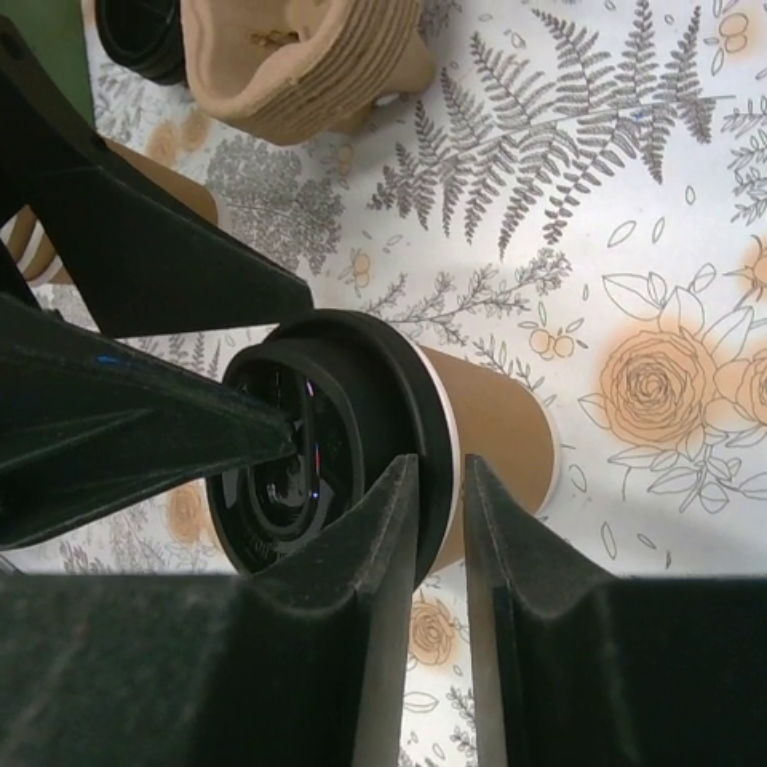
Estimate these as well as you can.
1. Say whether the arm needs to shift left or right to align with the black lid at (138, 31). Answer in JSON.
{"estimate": "left"}
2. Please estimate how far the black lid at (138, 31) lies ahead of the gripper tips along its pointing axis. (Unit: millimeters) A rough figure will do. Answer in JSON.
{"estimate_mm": 327}
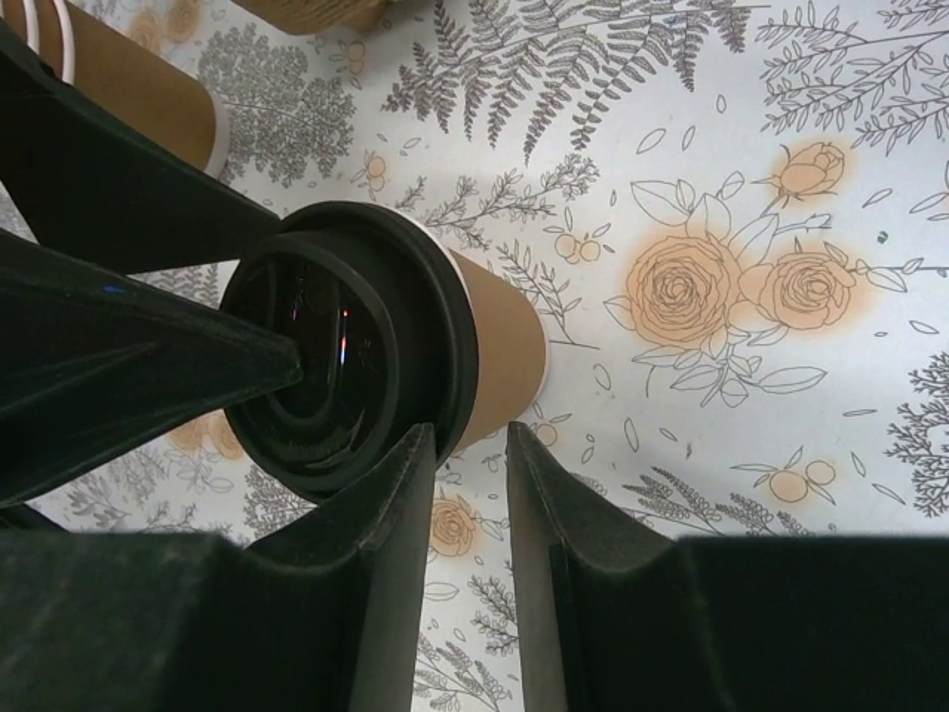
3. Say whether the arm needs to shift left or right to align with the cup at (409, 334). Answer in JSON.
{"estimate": "left"}
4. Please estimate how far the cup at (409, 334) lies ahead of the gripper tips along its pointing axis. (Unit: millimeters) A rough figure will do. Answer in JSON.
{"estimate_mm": 16}
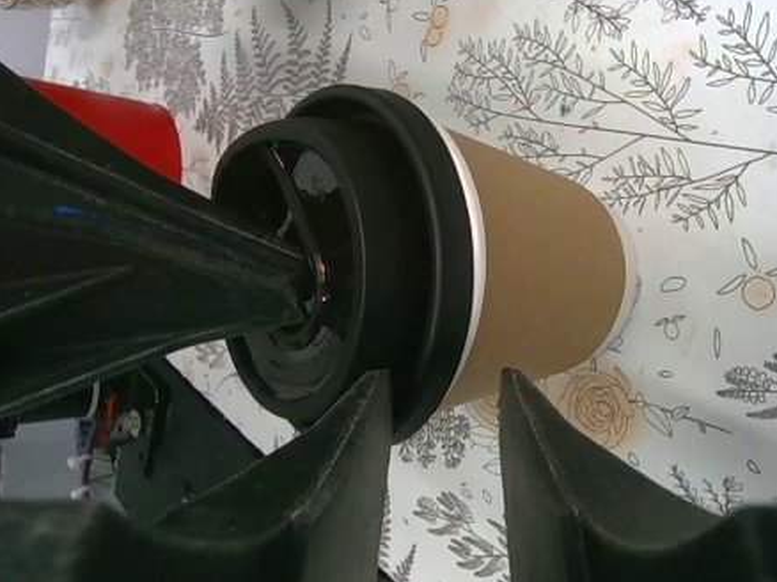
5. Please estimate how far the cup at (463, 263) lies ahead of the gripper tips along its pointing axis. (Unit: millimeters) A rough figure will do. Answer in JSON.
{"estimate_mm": 18}
